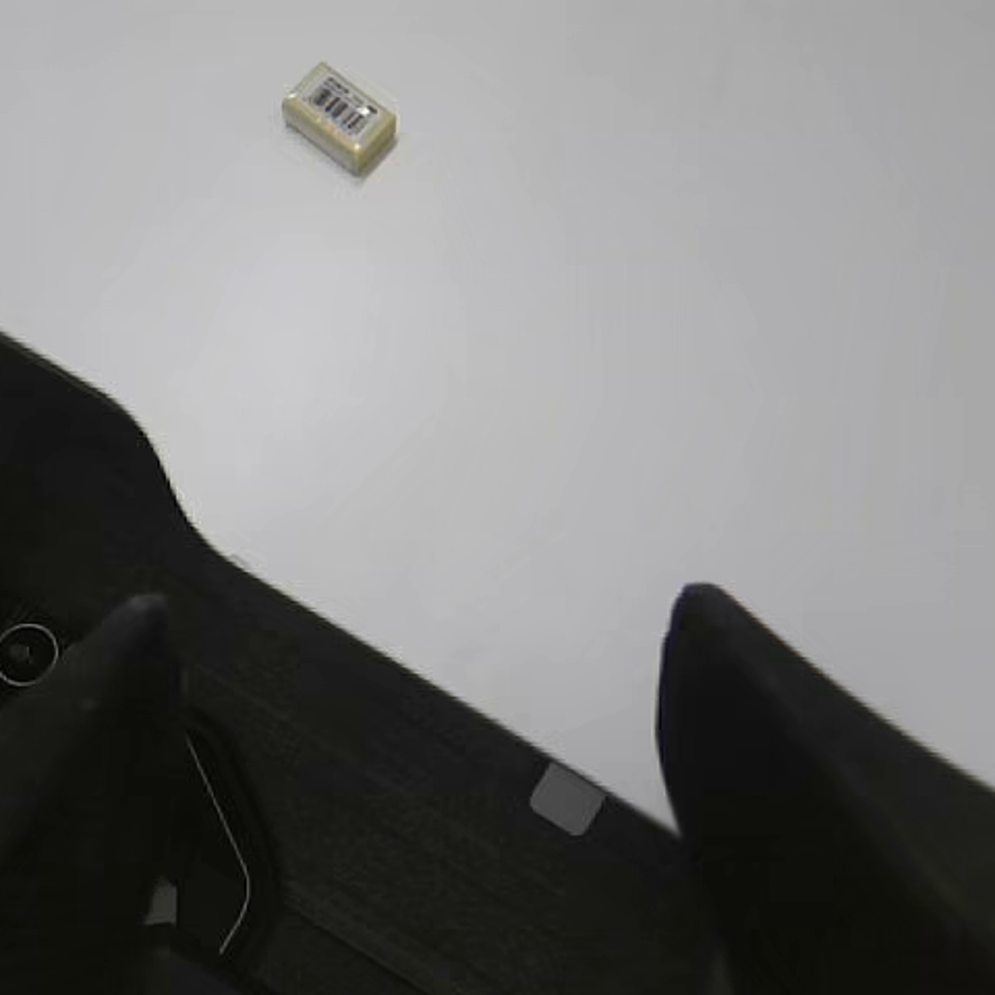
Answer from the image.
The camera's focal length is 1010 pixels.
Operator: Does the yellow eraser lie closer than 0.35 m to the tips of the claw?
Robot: yes
